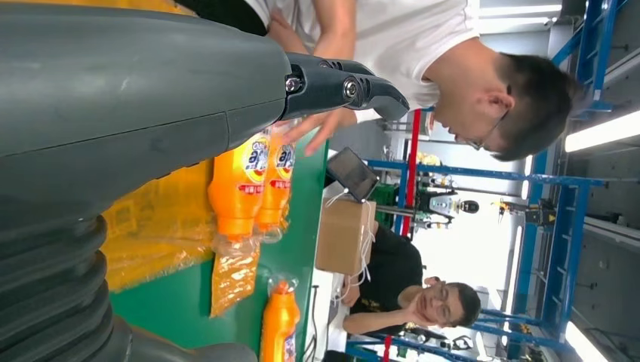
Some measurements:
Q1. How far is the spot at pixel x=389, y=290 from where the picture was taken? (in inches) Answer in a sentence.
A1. The spot at pixel x=389, y=290 has a depth from the camera of 55.5 inches.

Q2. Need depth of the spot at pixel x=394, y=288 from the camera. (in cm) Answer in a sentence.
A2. Measured from the camera, the spot at pixel x=394, y=288 is 140.7 centimeters away.

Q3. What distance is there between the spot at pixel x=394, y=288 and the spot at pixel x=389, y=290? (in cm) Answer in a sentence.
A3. As the crow flies, the spot at pixel x=394, y=288 to the spot at pixel x=389, y=290 is 2.2 centimeters.

